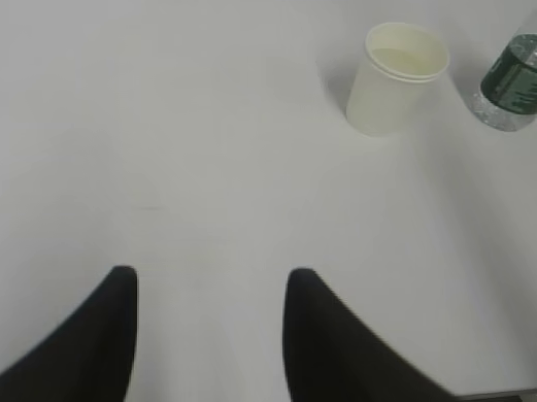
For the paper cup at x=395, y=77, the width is 6.0 centimetres.
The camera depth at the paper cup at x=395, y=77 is 41.1 centimetres.
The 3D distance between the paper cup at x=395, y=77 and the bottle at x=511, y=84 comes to 13.4 centimetres.
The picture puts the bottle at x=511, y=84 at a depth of 46.2 centimetres.
